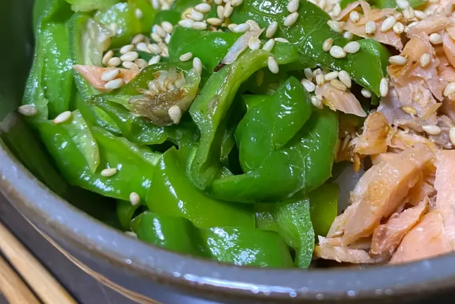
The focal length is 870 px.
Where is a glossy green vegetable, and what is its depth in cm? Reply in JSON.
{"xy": [306, 26], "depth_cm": 19.0}
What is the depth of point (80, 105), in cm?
19.0
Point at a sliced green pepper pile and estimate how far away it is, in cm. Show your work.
Pixel: (195, 102)
Opposite edges: (34, 29), (333, 160)
Size in pixels = sqrt((333 - 34)^2 + (160 - 29)^2) = 326 px
Actual size: about 6.8 cm
Distance = focal length * actual size / size in pixels = 870 * 6.8 / 326 = 18.1 cm
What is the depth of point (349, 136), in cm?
18.8
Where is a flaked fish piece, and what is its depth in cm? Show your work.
Pixel: (385, 189)
Opposite edges: (343, 242), (423, 143)
Size in pixels = sqrt((423 - 343)^2 + (242 - 143)^2) = 127 px
Actual size: about 2.6 cm
Distance = focal length * actual size / size in pixels = 870 * 2.6 / 127 = 17.8 cm
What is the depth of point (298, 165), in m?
0.17
